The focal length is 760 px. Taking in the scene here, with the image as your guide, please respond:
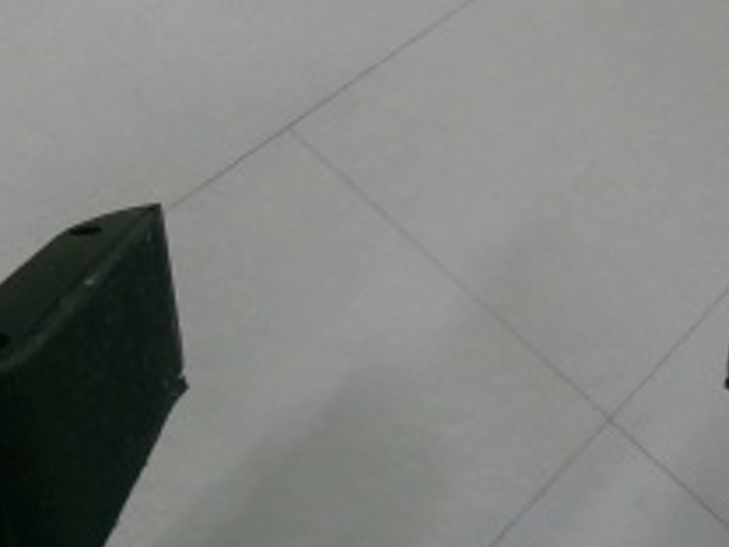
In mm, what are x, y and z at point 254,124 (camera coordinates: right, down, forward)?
(-24, -32, 169)

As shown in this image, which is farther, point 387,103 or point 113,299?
point 387,103

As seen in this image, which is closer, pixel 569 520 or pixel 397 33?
pixel 569 520

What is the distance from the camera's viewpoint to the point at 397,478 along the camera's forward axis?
0.428ft

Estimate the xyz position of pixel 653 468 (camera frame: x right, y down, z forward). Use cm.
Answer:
(5.2, 3.5, 13.3)

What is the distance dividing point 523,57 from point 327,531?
0.389 ft

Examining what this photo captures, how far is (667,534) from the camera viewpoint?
0.416 feet

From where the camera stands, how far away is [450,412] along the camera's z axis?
13.7cm

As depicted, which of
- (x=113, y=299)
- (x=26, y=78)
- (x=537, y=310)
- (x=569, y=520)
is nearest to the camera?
(x=113, y=299)

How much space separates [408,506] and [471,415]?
0.81 inches

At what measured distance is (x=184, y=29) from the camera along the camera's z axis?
0.599 ft

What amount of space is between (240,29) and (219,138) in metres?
0.033

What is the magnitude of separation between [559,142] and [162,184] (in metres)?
0.086

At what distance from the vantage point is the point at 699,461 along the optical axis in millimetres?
133

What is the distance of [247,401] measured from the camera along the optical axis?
137mm

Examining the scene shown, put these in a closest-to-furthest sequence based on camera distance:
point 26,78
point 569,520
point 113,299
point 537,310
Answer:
1. point 113,299
2. point 569,520
3. point 537,310
4. point 26,78

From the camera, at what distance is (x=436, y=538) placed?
4.94 inches

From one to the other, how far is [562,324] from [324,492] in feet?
0.186

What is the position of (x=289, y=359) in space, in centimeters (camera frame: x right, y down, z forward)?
(-1.4, 1.6, 14.1)

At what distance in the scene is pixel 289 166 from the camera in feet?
0.538

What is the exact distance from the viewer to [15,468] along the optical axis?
71 mm

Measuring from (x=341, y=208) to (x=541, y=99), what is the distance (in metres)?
0.055

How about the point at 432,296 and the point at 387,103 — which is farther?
the point at 387,103
